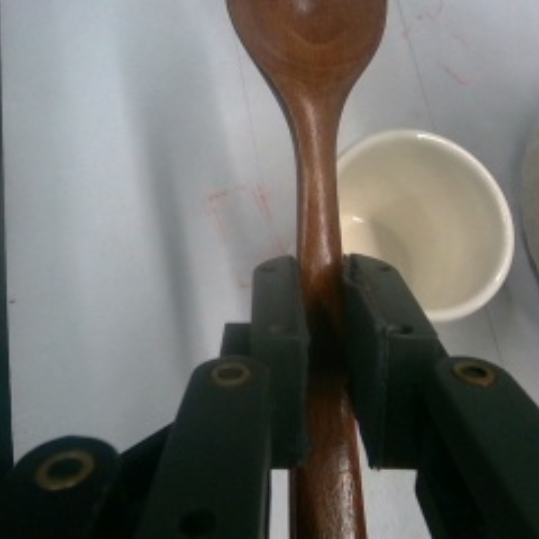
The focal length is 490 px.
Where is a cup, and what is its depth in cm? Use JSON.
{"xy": [423, 203], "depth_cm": 18.5}
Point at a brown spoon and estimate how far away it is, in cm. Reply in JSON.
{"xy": [308, 39], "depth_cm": 10.0}
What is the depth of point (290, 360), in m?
0.076
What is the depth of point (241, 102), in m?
0.230
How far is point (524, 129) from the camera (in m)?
0.254
